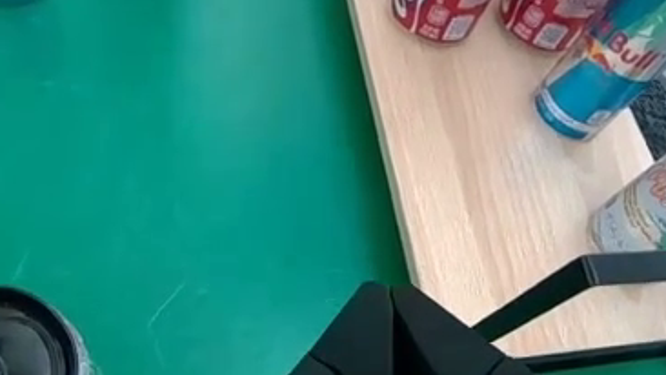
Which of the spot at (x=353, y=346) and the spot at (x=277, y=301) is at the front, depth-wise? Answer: spot at (x=353, y=346)
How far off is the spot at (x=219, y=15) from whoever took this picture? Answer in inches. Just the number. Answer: 17.9
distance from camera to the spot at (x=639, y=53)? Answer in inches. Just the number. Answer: 13.3
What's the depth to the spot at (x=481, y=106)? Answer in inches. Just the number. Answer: 15.9
